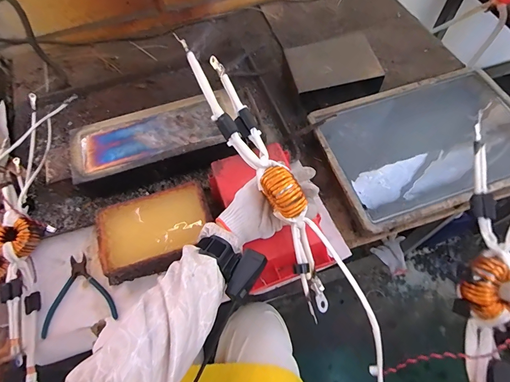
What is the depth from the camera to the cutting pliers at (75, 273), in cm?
60.1
